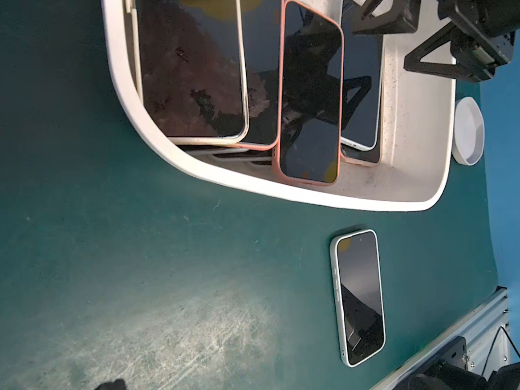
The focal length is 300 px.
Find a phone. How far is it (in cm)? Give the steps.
Position in the image: (354, 253)
Endpoints: (352, 233), (364, 360)
Apparent size = sqrt((364 - 352)^2 + (360 - 233)^2) = 128 px
True size: about 15.0 cm
Depth = focal length * true size / apparent size = 300 * 15.0 / 128 = 35.2 cm
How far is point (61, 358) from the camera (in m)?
0.20
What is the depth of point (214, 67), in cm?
21.4
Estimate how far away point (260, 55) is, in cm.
23.5
